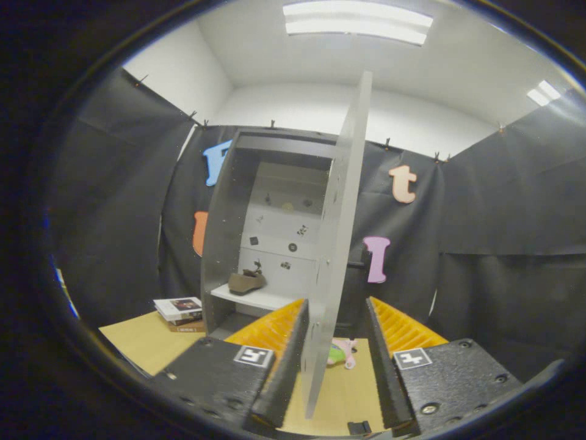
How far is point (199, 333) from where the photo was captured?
42.3 centimetres

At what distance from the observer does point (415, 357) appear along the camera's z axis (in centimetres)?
5.2

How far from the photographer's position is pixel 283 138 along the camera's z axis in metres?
0.42

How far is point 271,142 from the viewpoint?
16.65 inches

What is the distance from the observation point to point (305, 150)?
407mm

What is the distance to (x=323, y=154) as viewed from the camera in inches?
15.70

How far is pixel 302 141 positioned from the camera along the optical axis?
41.1 centimetres

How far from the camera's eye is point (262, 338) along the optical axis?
0.09 m
